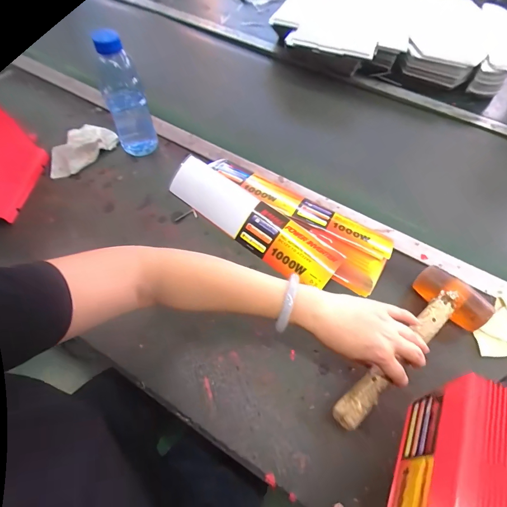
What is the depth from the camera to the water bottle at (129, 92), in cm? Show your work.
Edge pixels: (102, 28), (144, 156)
Real span parallel to the image plane ≈ 23.9 cm
Apparent span = √((144 - 102)² + (156 - 28)²) = 135 px
Focal length ≈ 310 px
Depth = focal length × real span / apparent span = 310 × 23.9 / 135 = 54.9 cm
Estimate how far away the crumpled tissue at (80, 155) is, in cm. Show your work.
Edge pixels: (50, 177), (116, 134)
Real span parallel to the image plane ≈ 15.4 cm
Apparent span = √((116 - 50)² + (177 - 134)²) = 79 px
Depth = focal length × real span / apparent span = 310 × 15.4 / 79 = 60.4 cm
